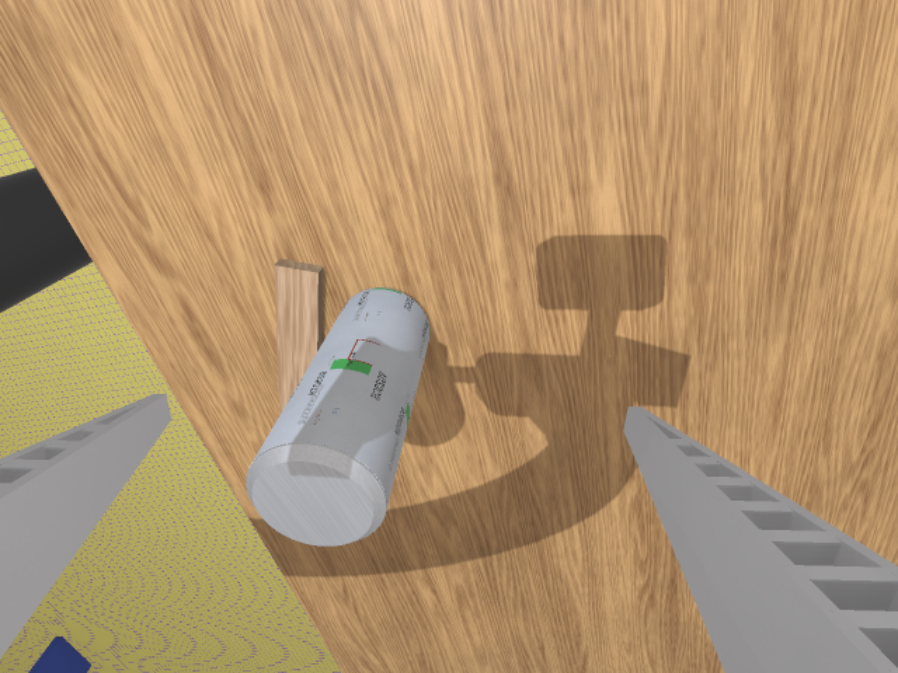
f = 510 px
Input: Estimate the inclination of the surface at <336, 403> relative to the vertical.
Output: About 0 degrees.
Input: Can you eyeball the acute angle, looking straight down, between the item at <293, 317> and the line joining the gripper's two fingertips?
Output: About 83 degrees.
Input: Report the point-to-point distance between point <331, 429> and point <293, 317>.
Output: About 12.7cm.
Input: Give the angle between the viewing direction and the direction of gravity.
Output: About 31 degrees.
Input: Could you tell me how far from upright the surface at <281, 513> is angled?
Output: About 90 degrees.
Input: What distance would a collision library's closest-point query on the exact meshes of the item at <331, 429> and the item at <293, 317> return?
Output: About 1.2cm.
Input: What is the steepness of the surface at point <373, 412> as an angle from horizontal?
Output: About 90 degrees.
